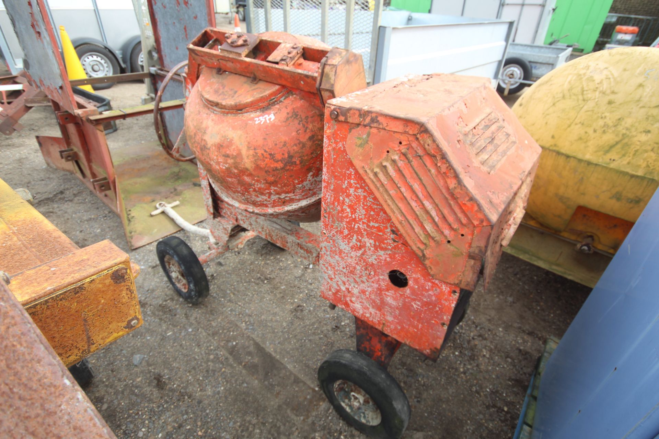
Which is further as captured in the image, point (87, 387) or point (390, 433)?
point (87, 387)

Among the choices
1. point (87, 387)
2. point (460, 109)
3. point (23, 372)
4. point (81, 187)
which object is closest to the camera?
point (23, 372)

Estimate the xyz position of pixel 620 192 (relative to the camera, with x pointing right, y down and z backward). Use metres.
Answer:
(1.67, -0.16, -2.06)

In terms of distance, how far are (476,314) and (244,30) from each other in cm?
1195

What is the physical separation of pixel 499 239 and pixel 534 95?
1.55 metres

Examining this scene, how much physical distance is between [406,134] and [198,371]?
1.88 metres

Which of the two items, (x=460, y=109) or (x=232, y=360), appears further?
(x=232, y=360)

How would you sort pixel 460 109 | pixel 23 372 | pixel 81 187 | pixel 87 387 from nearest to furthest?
pixel 23 372
pixel 460 109
pixel 87 387
pixel 81 187

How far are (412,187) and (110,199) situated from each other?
3.32m

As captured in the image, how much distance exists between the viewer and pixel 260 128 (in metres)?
1.58

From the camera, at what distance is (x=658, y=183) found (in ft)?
6.34

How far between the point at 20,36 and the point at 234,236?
2.86 metres

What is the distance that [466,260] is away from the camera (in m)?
1.22

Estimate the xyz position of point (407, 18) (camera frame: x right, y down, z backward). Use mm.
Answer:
(1752, -4515, -8016)

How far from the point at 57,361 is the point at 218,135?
1187mm

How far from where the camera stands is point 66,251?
4.50 feet

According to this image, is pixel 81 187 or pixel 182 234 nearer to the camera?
pixel 182 234

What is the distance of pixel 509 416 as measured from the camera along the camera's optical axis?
201 cm

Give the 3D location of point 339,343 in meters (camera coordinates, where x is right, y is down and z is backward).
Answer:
(0.07, 0.82, -2.37)

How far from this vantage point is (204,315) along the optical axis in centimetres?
254

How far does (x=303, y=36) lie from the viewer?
6.20ft

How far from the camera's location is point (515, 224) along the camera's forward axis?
1.50 m

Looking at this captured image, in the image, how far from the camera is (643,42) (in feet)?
34.2
